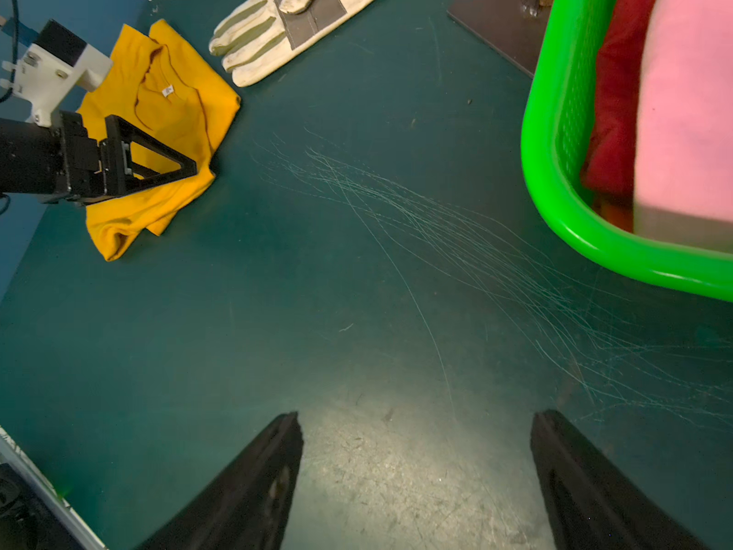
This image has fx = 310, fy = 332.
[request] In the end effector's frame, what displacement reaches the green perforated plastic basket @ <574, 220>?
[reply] right 7.5 cm, then up 4.1 cm, then forward 7.5 cm
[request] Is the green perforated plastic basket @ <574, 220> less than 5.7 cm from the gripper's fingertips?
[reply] no
